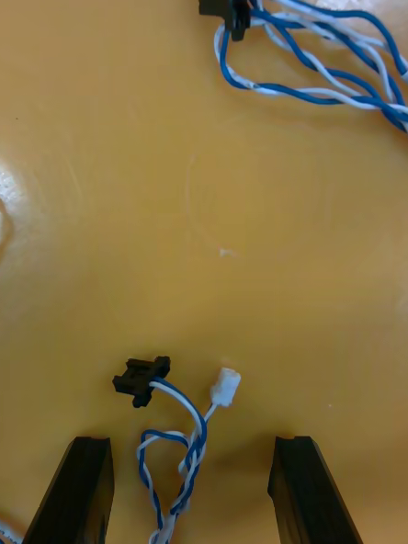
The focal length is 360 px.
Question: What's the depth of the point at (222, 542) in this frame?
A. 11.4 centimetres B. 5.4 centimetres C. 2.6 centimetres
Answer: A.

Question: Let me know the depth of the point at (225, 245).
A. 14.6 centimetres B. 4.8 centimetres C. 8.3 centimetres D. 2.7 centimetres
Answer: C.

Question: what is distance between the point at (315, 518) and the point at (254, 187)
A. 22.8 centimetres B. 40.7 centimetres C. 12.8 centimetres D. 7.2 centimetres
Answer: D.

